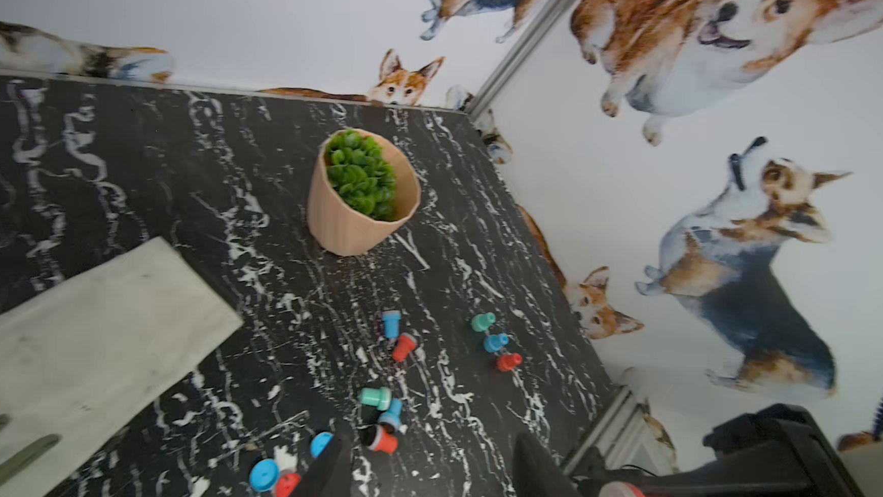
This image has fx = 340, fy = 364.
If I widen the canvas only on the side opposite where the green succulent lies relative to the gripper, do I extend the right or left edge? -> right
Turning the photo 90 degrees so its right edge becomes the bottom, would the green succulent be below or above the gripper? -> above
